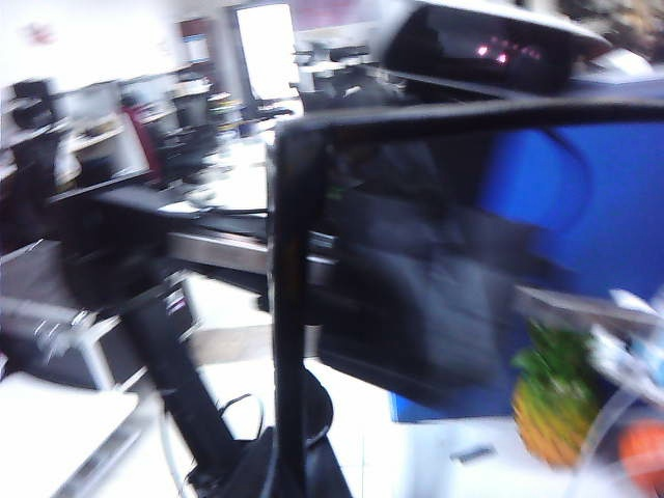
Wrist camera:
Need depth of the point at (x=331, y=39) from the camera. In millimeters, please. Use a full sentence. Looking through the camera, the point at (x=331, y=39) is about 4288 millimeters away.
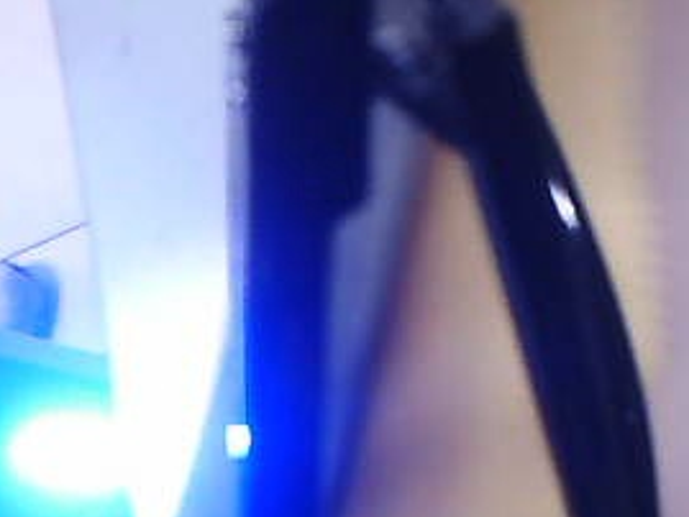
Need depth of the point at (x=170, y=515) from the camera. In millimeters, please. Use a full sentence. Looking through the camera, the point at (x=170, y=515) is about 227 millimeters away.
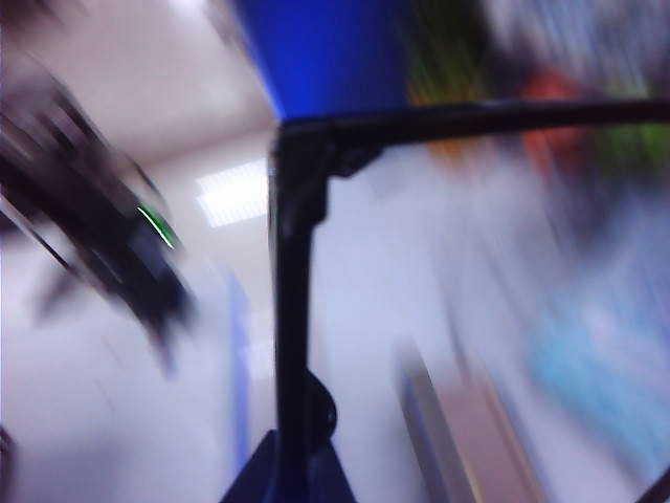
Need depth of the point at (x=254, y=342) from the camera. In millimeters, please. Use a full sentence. Looking through the camera, the point at (x=254, y=342) is about 522 millimeters away.
